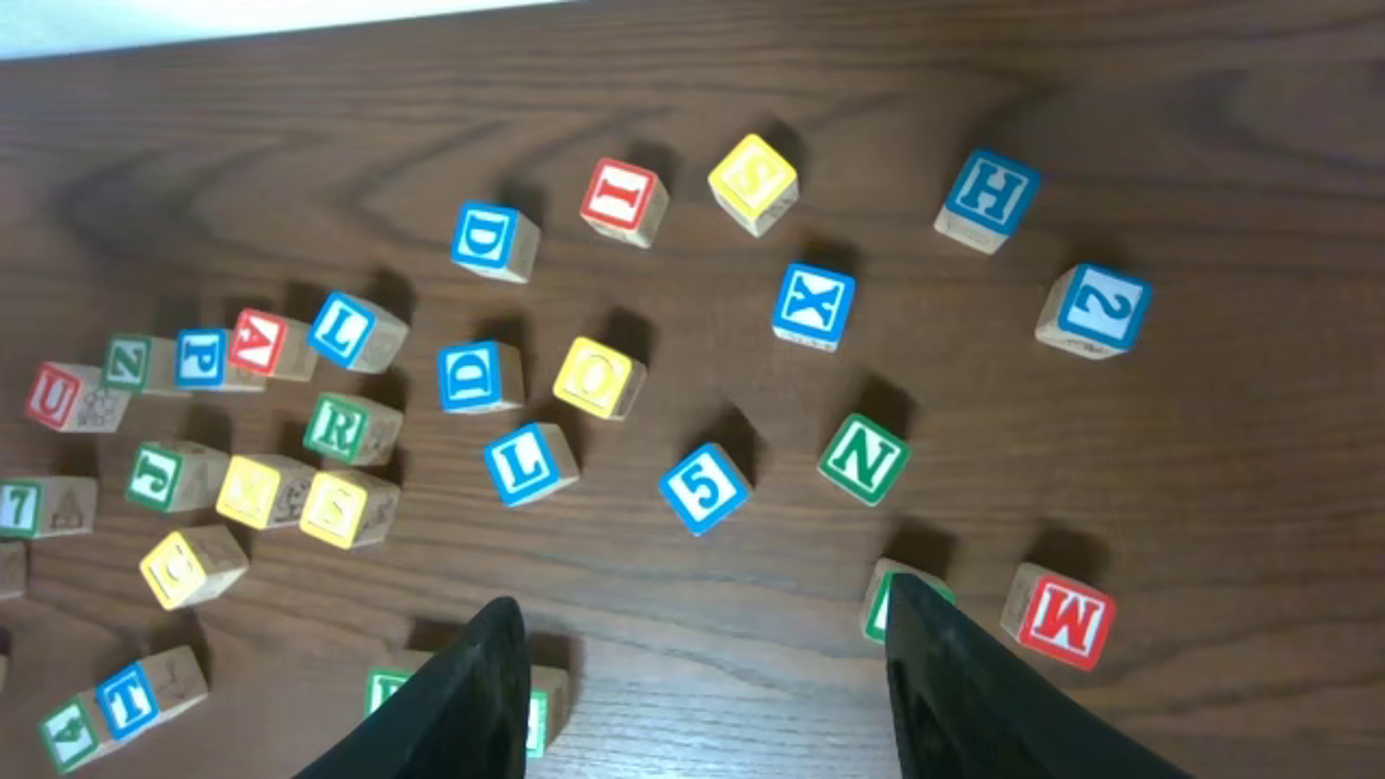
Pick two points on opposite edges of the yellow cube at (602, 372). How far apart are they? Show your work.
Physical span ≈ 3.1 cm
Opposite edges: (584, 410), (614, 350)
Apparent span = √((614 - 584)² + (410 - 350)²) = 67 px
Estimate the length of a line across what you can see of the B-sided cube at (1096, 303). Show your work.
Physical span ≈ 3.5 cm
Opposite edges: (1080, 353), (1107, 271)
Apparent span = √((1107 - 1080)² + (353 - 271)²) = 86 px
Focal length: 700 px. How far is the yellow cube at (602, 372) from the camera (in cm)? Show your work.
Depth = focal length · physical span / apparent span = 700 · 3.1 / 67 = 32.4 cm
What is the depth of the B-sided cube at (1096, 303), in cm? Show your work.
Depth = focal length · physical span / apparent span = 700 · 3.5 / 86 = 28.5 cm
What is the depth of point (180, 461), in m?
0.360
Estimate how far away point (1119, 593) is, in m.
0.303
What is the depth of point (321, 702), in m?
0.366
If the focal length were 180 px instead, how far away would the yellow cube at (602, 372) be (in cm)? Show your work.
Depth = focal length · physical span / apparent span = 180 · 3.1 / 67 = 8.3 cm
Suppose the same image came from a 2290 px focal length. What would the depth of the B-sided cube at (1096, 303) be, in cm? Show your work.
Depth = focal length · physical span / apparent span = 2290 · 3.5 / 86 = 93.2 cm
